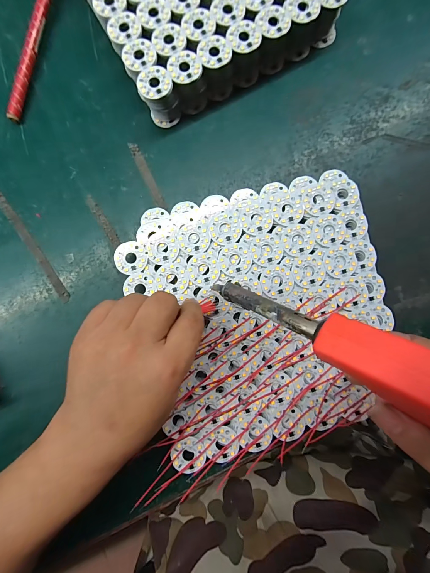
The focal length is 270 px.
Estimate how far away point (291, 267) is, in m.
0.248
